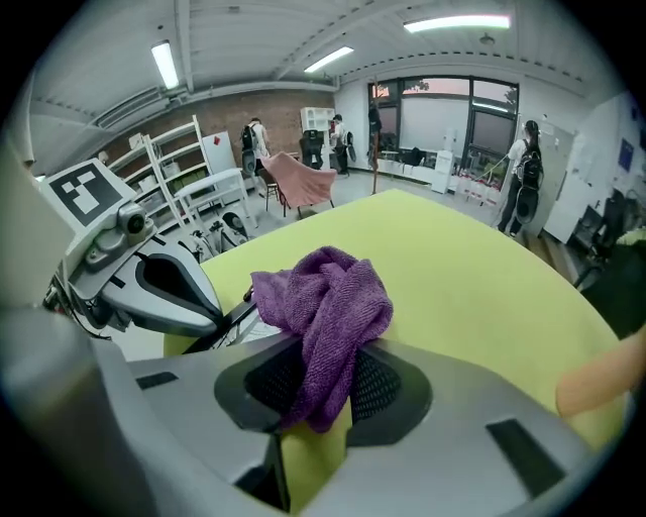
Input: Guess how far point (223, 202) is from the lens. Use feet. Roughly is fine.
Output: 10 feet
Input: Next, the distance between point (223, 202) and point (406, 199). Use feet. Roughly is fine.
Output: 12 feet
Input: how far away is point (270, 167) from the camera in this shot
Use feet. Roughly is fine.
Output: 4 feet
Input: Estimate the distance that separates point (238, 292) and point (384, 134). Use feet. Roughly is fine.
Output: 16 feet
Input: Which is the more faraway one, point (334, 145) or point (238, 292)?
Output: point (334, 145)
